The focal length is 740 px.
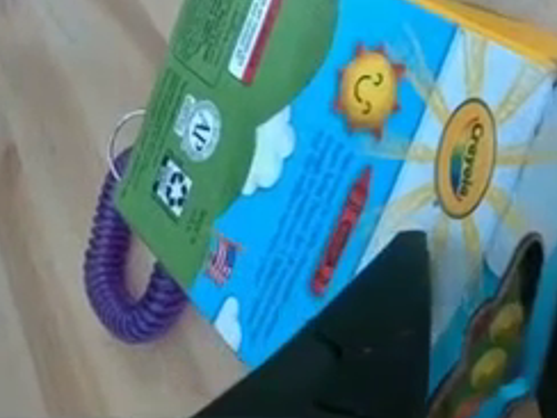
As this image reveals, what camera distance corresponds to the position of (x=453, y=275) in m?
0.100

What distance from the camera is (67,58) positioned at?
10.94 inches

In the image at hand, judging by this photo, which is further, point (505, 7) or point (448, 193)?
point (505, 7)

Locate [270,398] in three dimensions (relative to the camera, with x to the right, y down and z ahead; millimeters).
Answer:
(0, 15, 64)

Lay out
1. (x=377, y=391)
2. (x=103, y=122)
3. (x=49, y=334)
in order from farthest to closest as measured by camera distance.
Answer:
(x=49, y=334) > (x=103, y=122) > (x=377, y=391)

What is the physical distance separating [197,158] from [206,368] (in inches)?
2.57

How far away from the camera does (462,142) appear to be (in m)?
0.100

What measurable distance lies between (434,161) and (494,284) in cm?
2.0

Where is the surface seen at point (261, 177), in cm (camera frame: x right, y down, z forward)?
(-0.2, -0.6, 13.6)

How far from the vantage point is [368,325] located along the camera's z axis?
76mm

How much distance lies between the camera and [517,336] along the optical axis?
9.5 cm

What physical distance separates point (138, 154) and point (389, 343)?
0.111 meters

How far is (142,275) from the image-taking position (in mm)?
225

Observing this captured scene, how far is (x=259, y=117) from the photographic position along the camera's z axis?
0.453 feet

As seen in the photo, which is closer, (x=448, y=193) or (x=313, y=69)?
(x=448, y=193)

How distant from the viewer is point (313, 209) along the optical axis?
0.125m

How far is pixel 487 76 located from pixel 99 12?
192 millimetres

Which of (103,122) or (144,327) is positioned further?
(103,122)

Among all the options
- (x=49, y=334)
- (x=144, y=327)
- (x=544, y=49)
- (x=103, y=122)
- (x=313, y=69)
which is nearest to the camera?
(x=544, y=49)

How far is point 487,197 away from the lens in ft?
0.315

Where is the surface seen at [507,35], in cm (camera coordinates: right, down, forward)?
(3.2, -2.4, 9.8)

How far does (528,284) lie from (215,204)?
71 mm

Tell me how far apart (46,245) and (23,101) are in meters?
0.064
